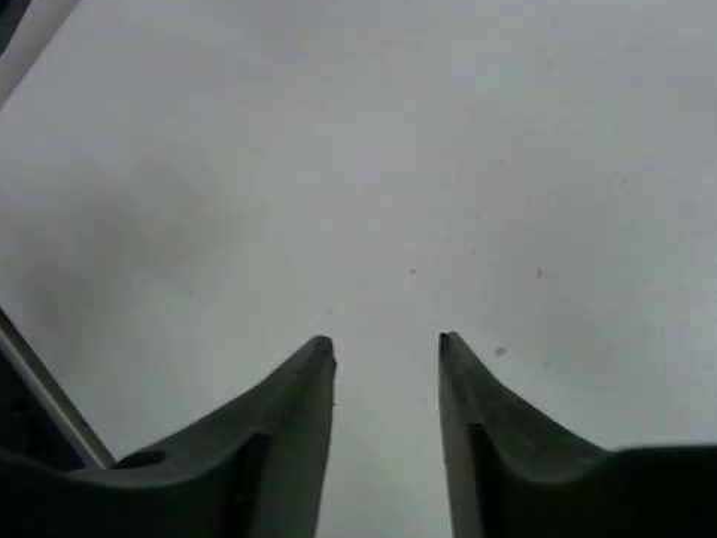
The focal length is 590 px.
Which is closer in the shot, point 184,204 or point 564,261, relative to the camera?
point 564,261

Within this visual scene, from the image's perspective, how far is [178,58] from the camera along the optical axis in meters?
0.50

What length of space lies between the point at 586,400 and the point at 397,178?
0.17 metres

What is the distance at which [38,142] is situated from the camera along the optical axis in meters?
0.55

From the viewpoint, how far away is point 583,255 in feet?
0.99

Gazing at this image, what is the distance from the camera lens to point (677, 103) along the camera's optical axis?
11.86 inches

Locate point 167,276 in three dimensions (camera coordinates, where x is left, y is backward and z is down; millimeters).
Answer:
(134, -429, 5)

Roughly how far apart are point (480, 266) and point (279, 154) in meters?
0.17

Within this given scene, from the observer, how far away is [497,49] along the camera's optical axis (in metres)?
0.36

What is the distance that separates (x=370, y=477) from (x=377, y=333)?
0.261 feet

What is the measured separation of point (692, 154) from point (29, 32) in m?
0.59

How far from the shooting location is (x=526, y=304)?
1.009 feet

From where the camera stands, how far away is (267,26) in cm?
45.9

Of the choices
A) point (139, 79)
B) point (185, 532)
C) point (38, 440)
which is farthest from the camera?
point (139, 79)

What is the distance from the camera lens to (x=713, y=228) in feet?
0.91

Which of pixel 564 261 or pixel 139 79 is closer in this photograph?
pixel 564 261

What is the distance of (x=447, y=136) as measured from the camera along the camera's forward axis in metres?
0.36

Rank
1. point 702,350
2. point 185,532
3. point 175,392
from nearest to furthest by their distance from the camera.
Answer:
point 185,532, point 702,350, point 175,392

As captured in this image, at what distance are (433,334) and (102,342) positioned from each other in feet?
0.83

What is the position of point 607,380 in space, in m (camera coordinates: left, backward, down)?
(-0.122, -0.279, 0.055)

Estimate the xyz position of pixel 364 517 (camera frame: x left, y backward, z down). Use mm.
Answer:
(-3, -315, 133)

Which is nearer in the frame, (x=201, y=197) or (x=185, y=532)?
(x=185, y=532)

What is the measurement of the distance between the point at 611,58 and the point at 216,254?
28.0cm
